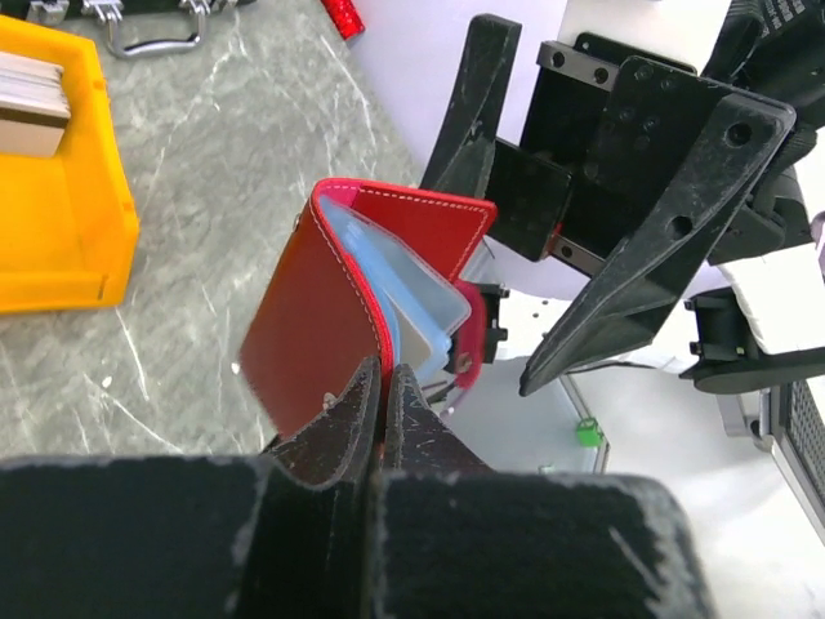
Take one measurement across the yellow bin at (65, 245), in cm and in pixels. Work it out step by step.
True size ≈ 18.5 cm
Edge pixels: (69, 34), (69, 308)
Apparent size = 308 - 34 = 274 px
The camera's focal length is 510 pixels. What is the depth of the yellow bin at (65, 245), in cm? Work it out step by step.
Depth = focal length · true size / apparent size = 510 · 18.5 / 274 = 34.4 cm
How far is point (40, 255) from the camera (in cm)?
36.1
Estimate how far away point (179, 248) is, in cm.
44.4
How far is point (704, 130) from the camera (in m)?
0.167
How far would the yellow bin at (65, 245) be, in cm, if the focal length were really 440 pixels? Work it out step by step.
Depth = focal length · true size / apparent size = 440 · 18.5 / 274 = 29.7 cm
